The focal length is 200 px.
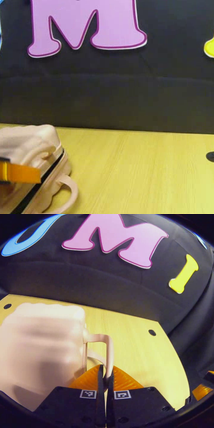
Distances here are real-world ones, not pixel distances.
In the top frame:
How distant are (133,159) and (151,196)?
162 mm

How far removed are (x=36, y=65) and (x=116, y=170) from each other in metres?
0.455

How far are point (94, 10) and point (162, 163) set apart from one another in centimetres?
52.4

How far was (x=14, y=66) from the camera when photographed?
632mm

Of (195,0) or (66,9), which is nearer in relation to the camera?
(195,0)

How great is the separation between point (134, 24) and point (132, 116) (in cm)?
33.2

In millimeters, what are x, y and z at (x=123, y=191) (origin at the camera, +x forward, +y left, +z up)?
(416, -33, -224)

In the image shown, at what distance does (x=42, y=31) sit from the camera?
0.542m

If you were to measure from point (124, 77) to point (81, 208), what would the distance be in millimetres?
417

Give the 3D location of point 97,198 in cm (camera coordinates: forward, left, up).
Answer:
(40.3, 3.0, -23.7)

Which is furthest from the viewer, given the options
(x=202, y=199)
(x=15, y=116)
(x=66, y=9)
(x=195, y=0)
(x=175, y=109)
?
(x=15, y=116)

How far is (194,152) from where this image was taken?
1.718ft

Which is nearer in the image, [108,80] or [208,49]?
[208,49]

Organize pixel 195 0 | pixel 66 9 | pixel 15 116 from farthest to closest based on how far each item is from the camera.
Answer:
pixel 15 116 > pixel 66 9 > pixel 195 0

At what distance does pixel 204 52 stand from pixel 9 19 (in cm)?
63.0

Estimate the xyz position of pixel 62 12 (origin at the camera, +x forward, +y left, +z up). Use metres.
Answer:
(0.500, 0.140, 0.317)

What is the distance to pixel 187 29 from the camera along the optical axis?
1.511 ft

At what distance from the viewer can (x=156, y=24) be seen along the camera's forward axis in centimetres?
47.3

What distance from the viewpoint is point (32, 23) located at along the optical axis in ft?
1.754

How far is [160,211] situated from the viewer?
33.6 centimetres

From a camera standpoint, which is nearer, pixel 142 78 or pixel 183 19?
pixel 183 19

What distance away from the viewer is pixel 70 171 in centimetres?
49.2

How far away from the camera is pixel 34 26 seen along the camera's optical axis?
0.538 meters
